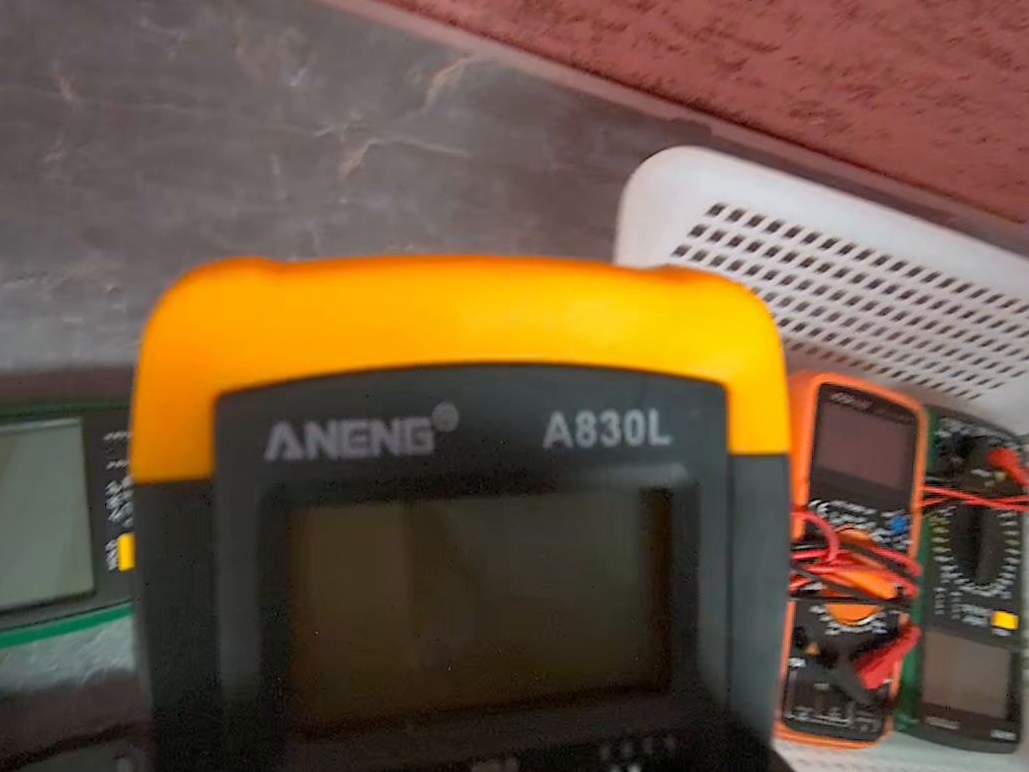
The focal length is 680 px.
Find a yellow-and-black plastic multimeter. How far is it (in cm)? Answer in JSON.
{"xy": [461, 470], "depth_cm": 6.7}
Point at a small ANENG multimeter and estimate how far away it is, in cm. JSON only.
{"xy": [961, 699], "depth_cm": 35.9}
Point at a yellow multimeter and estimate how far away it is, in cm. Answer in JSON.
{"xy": [854, 420], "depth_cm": 35.4}
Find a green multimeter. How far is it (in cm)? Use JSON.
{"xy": [34, 562], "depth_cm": 25.7}
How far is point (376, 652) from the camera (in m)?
0.07
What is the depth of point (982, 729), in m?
0.36
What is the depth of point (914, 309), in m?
0.36
